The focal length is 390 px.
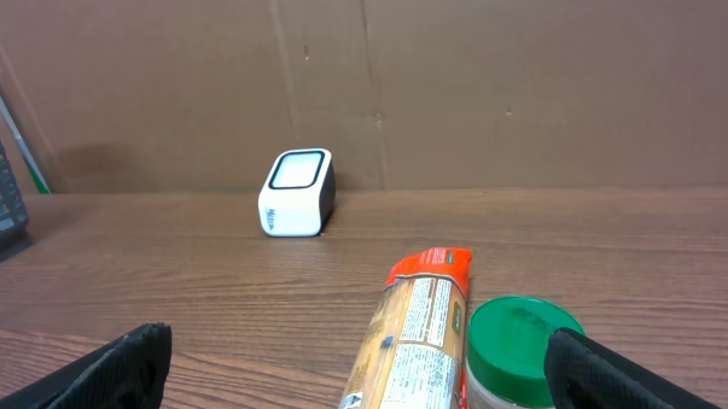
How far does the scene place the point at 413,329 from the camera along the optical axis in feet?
0.971

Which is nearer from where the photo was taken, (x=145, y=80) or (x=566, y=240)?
(x=566, y=240)

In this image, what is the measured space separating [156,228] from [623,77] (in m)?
0.716

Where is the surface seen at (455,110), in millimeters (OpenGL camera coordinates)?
(134, 138, -574)

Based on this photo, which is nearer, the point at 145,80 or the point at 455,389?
the point at 455,389

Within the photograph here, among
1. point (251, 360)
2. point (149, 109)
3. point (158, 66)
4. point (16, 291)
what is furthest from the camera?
point (149, 109)

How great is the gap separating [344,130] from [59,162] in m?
0.702

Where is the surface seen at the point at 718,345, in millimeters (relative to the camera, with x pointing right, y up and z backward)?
(273, -109, -302)

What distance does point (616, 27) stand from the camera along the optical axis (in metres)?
0.476

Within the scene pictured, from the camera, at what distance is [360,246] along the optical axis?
1.655 ft

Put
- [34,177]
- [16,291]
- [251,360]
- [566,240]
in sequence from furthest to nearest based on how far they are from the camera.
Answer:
1. [34,177]
2. [16,291]
3. [566,240]
4. [251,360]

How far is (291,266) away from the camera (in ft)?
1.583

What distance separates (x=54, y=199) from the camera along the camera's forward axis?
838mm

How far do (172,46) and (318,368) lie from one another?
0.602m

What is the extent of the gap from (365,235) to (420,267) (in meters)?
0.171

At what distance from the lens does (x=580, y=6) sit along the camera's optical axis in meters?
0.477

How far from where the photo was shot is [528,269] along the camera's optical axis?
1.367 ft

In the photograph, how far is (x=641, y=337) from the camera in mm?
318

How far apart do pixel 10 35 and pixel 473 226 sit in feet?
3.109

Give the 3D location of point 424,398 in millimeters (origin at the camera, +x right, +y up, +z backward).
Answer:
(37, -120, -241)

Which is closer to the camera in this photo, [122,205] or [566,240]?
[566,240]

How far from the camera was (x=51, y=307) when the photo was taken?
1.526ft

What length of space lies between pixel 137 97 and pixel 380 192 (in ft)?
1.643
